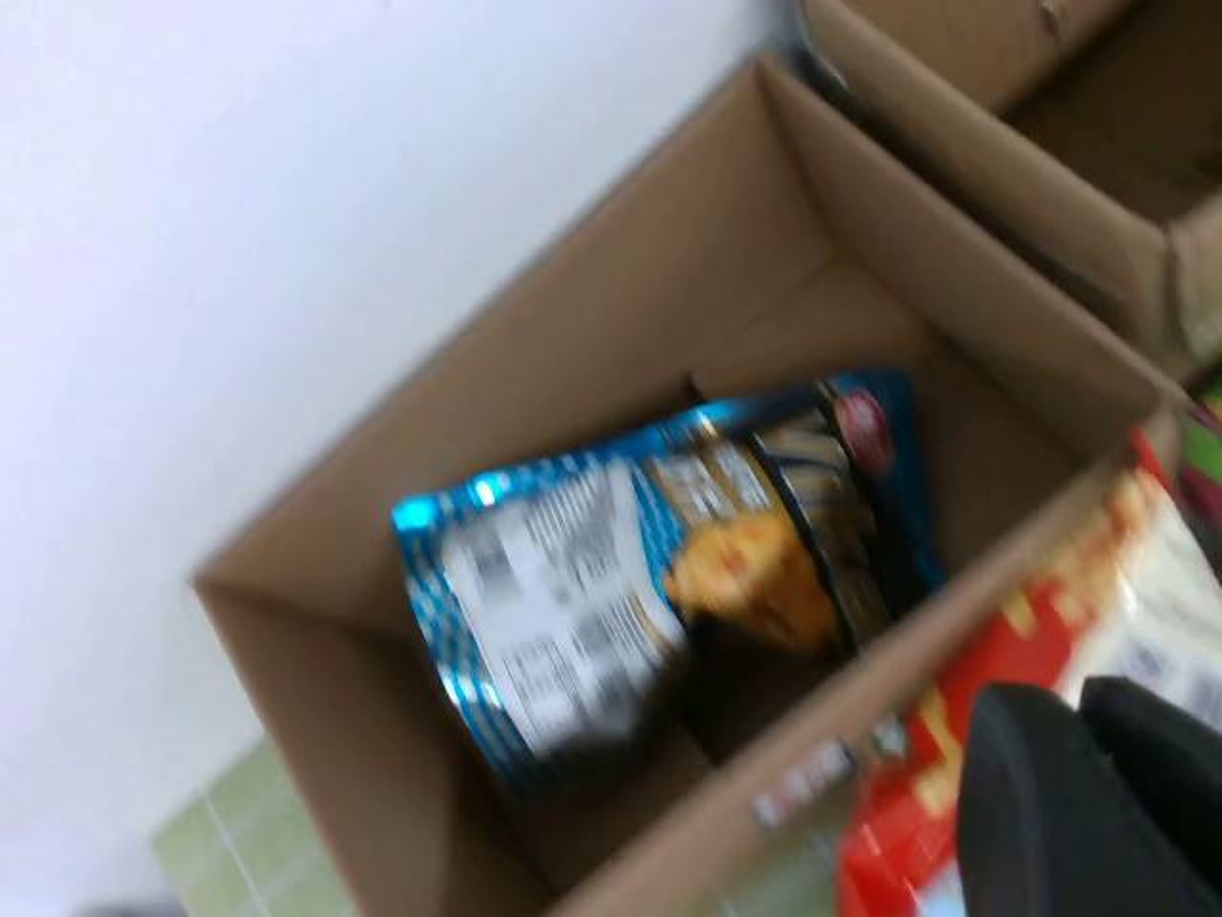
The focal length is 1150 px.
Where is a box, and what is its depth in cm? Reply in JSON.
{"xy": [770, 249], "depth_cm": 54.4}
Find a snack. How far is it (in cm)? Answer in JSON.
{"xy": [770, 514], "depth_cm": 46.9}
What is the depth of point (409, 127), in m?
0.387
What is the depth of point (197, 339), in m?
0.401
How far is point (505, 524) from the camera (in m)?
0.506
